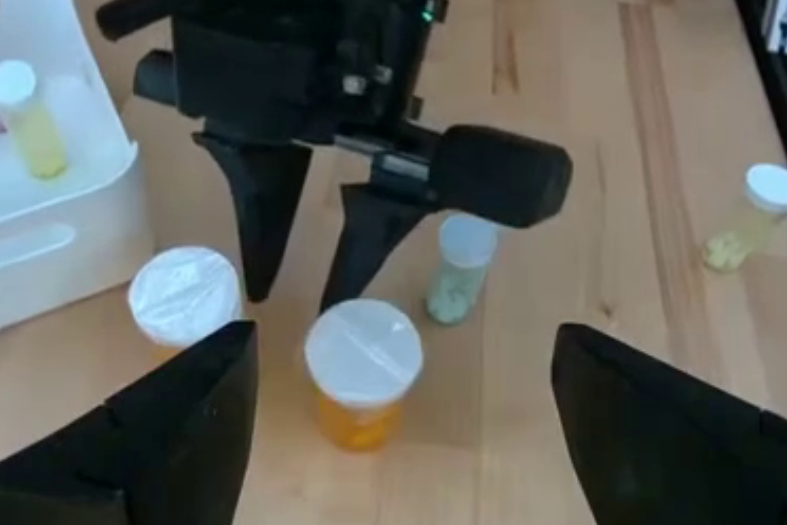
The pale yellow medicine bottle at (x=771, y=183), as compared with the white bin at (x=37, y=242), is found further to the right in the image.
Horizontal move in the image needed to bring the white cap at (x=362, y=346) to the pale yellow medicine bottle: right.
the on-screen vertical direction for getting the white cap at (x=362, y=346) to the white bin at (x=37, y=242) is up
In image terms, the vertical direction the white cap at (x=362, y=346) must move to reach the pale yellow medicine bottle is up.
